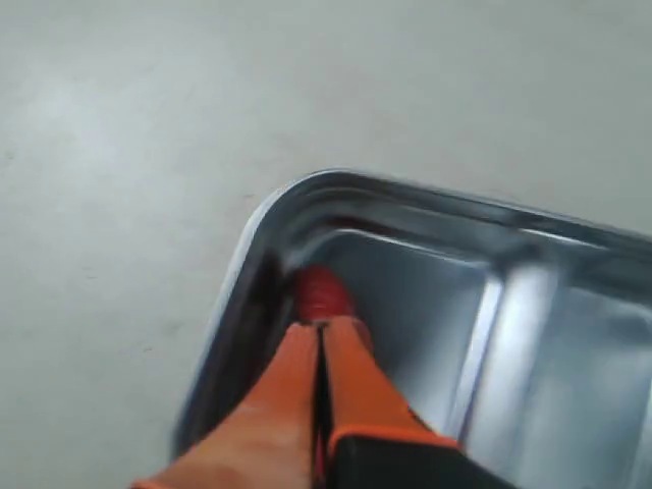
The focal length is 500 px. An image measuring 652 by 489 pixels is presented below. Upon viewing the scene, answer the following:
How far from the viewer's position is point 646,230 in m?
0.252

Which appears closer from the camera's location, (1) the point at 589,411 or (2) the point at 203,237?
(1) the point at 589,411

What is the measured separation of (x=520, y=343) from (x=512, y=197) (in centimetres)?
7.6

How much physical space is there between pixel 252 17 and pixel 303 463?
272 millimetres

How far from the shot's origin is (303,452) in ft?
0.220

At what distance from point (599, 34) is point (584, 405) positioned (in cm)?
19.1

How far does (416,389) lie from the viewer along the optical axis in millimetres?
228

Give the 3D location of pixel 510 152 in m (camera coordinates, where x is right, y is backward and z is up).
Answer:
(0.098, -0.264, 0.037)

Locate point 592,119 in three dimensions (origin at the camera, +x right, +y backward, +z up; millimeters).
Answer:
(139, -264, 54)

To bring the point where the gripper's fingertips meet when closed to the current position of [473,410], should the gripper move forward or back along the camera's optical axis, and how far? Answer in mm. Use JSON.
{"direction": "forward", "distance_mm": 104}

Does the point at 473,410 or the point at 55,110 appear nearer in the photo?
the point at 473,410

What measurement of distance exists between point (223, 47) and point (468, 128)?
14.4 centimetres

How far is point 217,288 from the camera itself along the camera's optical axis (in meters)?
0.262

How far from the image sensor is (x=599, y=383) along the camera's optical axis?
0.727 feet

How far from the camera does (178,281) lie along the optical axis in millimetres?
264

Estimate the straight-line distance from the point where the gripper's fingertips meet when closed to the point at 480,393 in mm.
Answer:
134

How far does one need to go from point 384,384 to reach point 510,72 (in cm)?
23.2

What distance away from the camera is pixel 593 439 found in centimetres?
21.8

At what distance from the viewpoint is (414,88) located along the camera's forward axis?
0.274 m

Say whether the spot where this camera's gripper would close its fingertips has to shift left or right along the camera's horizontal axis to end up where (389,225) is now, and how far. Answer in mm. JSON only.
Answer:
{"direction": "right", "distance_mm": 31}

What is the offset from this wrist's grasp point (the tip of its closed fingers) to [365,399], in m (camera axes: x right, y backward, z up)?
(0.007, 0.039, 0.003)

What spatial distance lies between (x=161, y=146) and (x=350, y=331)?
0.207m

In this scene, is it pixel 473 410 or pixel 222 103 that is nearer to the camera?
pixel 473 410

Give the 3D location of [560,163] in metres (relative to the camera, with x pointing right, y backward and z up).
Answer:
(0.122, -0.261, 0.031)

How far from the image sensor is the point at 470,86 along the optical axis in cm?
27.2
